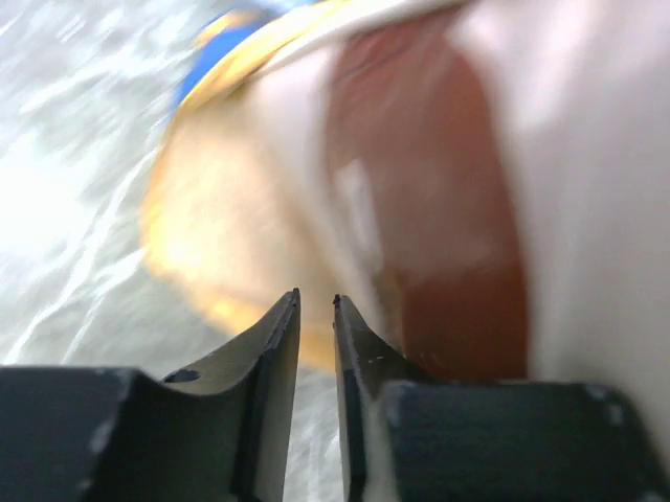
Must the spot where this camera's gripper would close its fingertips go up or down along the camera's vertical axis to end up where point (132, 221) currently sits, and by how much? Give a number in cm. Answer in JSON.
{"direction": "up", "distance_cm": 4.3}

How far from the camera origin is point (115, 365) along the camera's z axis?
1.014 feet

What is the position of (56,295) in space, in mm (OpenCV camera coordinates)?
(-198, 30, 290)

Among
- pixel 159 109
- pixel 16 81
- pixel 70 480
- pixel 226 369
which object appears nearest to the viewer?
pixel 70 480

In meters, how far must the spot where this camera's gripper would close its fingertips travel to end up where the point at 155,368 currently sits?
0.23

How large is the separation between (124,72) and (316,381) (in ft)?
1.04

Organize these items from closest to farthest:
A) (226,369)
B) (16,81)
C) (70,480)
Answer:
(70,480) → (226,369) → (16,81)

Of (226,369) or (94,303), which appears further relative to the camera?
(94,303)

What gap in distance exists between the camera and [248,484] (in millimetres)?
72

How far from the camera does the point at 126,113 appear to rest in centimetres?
31.8

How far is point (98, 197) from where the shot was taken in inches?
12.07

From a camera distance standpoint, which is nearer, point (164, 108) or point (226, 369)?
point (226, 369)

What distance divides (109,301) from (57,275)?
0.129 feet

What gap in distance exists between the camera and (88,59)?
1.001 feet

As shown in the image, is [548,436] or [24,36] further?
[24,36]

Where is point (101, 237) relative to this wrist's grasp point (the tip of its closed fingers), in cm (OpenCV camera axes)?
(-16.9, -3.0, 15.7)

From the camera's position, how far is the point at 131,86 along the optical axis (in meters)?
0.32

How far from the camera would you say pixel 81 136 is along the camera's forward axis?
301mm

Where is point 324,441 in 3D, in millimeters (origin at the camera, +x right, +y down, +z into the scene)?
(-9, 187, 406)

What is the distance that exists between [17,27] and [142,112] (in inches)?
3.59

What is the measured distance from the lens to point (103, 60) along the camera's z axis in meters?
0.31

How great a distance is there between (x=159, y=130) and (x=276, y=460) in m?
0.31

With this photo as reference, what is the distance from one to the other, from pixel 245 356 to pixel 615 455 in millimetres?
71

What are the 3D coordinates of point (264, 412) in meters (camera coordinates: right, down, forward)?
(-0.013, 0.029, 0.074)

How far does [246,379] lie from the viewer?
7.4 cm

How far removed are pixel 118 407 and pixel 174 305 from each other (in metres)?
0.32

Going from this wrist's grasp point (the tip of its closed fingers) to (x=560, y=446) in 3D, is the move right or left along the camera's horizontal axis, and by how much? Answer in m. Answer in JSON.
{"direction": "right", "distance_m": 0.023}
